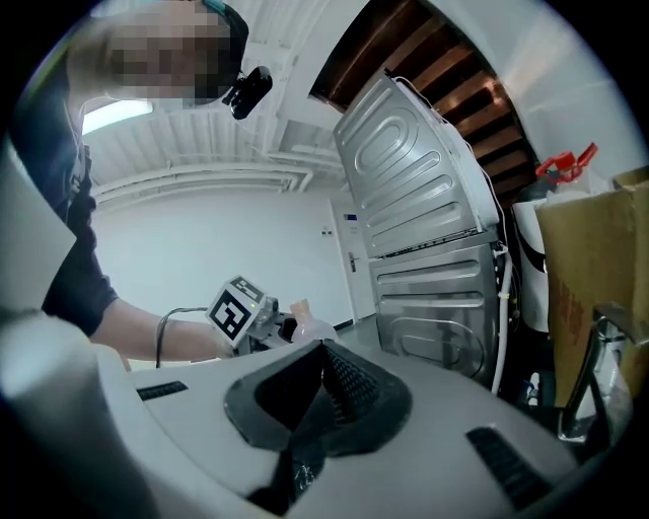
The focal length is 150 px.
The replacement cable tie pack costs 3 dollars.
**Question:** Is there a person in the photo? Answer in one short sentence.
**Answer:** Yes, there is a person in the photo.

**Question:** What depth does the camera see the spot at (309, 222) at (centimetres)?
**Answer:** 222

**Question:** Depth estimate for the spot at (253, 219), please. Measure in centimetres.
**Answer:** 188

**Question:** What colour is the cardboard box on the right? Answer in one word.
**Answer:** Brown

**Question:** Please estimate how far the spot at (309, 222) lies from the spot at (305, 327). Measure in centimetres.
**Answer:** 211

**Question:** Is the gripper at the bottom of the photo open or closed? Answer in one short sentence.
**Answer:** The gripper looks closed.

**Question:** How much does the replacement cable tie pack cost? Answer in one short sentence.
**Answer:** The replacement cable tie pack costs 3 dollars.

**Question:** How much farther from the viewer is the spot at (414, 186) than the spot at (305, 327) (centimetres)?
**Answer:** 24

